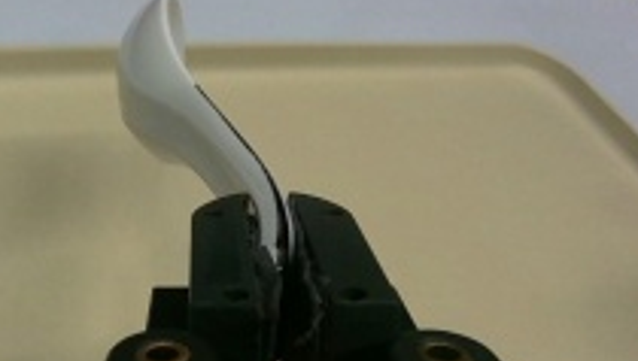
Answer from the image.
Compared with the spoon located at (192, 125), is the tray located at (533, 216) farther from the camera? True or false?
true

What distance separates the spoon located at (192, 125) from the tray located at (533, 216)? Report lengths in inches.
8.9in

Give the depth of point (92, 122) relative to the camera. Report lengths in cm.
24.8cm

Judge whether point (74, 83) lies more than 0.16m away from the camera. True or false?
true

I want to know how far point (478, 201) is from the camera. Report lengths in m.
0.304m

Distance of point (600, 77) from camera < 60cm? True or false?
true

